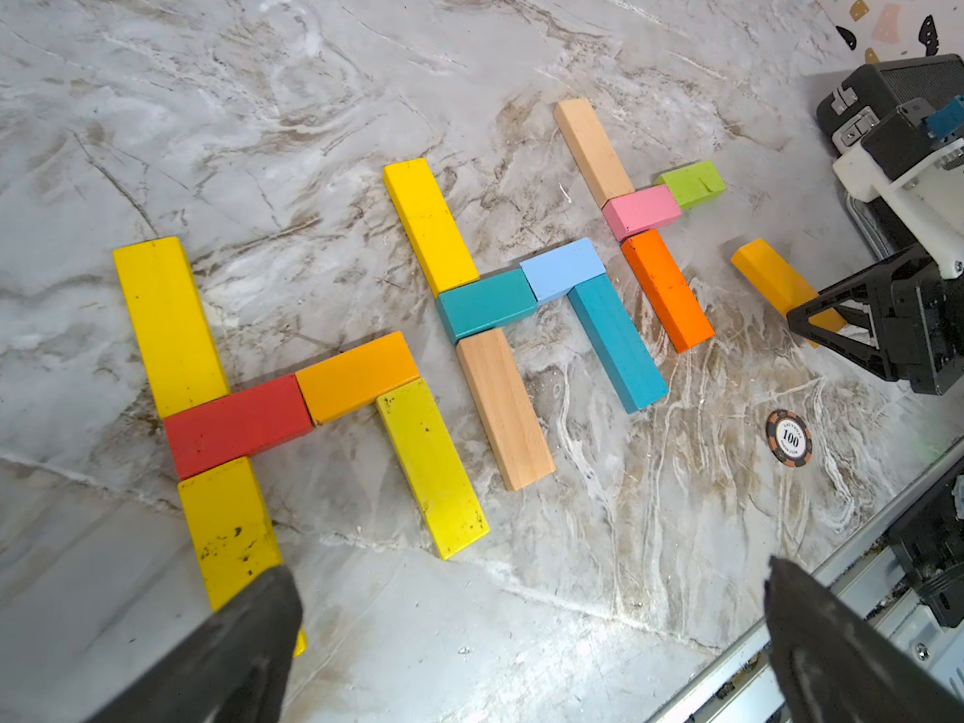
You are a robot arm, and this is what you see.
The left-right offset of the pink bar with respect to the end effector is 8.9 cm right.
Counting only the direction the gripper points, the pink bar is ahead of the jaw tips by 30.4 cm.
